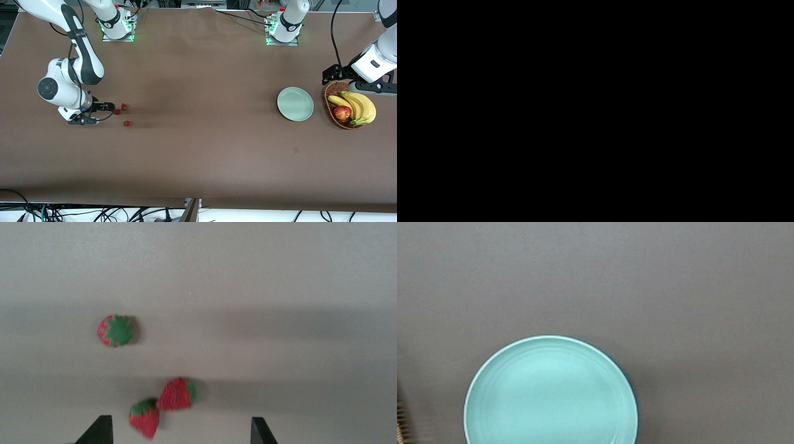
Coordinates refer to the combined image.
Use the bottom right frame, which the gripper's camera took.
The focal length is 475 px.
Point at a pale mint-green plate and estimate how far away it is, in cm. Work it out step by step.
Position in the image: (548, 417)
Edges: (463, 419), (638, 419)
Apparent size = 638 - 463 = 175 px
Physical size ≈ 20.0 cm
Distance = focal length · physical size / apparent size = 475 · 20.0 / 175 = 54.3 cm
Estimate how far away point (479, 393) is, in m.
0.543
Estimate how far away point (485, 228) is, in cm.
52.9
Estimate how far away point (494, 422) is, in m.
0.557
